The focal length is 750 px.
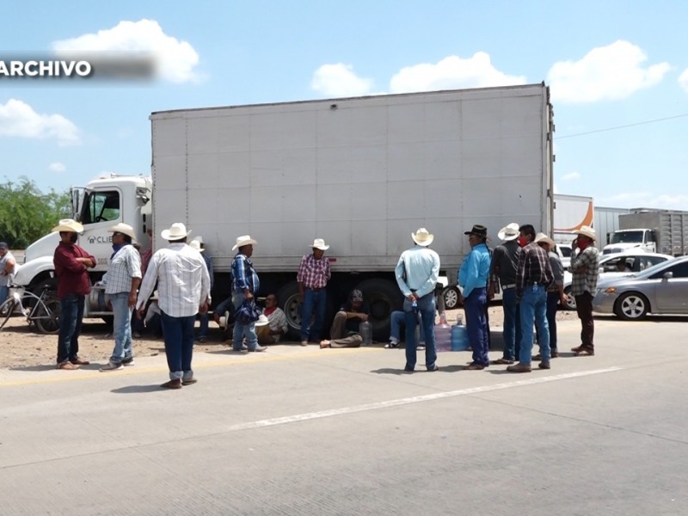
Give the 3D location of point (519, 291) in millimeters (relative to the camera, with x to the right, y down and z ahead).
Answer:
(2232, 422, 9539)

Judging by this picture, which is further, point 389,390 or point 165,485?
point 389,390

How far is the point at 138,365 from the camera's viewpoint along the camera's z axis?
33.9 ft

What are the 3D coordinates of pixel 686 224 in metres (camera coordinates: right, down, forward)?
(17.63, -1.70, 38.47)

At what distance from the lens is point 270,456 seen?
19.1 feet

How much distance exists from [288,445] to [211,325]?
32.6 feet

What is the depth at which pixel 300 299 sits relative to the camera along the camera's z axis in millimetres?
12914

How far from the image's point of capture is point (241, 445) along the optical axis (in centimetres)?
617

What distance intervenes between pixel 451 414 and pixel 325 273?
219 inches

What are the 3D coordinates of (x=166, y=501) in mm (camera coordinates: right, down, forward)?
(-1146, 1573, 4824)

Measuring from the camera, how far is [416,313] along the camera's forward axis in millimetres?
9680

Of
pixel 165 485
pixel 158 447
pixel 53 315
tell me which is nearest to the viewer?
pixel 165 485

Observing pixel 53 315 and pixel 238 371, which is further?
pixel 53 315

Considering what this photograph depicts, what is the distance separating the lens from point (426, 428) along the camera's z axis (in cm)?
666

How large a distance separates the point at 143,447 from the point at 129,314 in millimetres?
4142

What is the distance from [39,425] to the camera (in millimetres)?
6883

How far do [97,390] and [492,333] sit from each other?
7.82 meters

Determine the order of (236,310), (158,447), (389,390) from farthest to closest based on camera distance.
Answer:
(236,310), (389,390), (158,447)

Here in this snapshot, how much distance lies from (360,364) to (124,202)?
20.8 ft

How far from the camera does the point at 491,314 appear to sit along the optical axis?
18391 millimetres

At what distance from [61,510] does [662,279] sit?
1448 centimetres

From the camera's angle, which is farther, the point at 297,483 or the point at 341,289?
the point at 341,289

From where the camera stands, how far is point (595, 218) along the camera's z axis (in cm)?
3912
